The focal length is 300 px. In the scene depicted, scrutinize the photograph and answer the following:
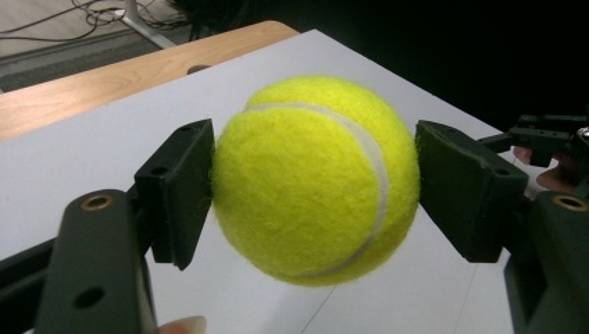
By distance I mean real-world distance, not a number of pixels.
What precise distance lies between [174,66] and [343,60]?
276 millimetres

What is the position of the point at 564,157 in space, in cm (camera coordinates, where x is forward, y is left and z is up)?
(32.7, -29.6, 1.0)

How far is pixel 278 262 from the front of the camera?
0.305ft

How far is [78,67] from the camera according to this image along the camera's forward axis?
1.454 metres

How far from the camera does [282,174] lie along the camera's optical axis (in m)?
0.084

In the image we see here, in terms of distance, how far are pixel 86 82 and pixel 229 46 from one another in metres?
0.228

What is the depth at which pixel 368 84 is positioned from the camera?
0.479m

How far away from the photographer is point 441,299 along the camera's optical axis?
25.4cm

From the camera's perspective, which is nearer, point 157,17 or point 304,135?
point 304,135

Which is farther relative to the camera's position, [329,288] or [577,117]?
[577,117]

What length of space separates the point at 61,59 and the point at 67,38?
222 mm

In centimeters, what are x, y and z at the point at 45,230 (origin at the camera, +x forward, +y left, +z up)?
(22.5, 18.8, -4.7)

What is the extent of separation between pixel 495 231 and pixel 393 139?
0.036 metres

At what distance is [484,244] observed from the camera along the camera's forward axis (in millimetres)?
81

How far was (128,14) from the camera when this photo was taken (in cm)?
176.2

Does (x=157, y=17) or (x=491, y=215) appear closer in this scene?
(x=491, y=215)

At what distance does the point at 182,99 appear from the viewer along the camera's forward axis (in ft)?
1.185

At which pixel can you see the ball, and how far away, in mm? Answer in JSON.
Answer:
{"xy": [316, 180], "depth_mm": 82}
